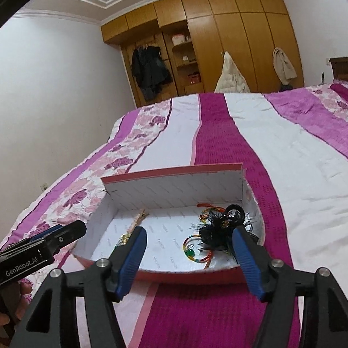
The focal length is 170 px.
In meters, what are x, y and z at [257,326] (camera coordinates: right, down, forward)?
(0.083, 0.158, 0.111)

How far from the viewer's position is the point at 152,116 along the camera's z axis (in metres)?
1.14

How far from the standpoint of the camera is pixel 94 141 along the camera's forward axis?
2.12 meters

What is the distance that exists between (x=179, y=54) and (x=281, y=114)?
2503 millimetres

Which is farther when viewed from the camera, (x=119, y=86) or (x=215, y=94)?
(x=119, y=86)

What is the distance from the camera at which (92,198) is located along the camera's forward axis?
42.7 cm

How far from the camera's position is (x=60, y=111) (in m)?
1.57

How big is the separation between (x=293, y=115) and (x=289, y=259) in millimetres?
885

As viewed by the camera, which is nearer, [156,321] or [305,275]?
[305,275]

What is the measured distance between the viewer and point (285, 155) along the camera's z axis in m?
0.39

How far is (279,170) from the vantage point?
0.34 metres

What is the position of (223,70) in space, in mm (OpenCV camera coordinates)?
(649, -1447, 2016)

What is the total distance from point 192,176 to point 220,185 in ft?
0.16

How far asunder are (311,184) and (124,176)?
0.37 meters

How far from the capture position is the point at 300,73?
68.17 inches

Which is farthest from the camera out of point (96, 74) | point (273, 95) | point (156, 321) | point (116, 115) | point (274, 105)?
point (116, 115)

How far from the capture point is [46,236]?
0.12 m
